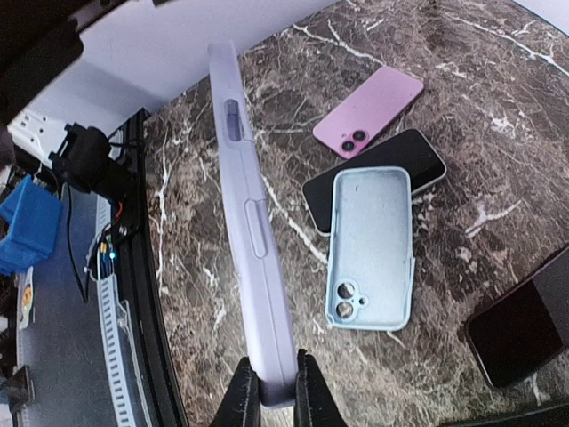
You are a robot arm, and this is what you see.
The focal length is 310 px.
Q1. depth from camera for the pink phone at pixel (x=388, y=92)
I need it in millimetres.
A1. 334 mm

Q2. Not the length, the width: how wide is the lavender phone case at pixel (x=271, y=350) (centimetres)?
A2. 1.3 cm

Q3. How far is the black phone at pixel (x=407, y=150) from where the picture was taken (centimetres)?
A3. 29.1 cm

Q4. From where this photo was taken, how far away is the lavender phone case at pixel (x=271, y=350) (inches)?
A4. 3.1 in

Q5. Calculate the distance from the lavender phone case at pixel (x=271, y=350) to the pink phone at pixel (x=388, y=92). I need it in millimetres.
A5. 344 mm

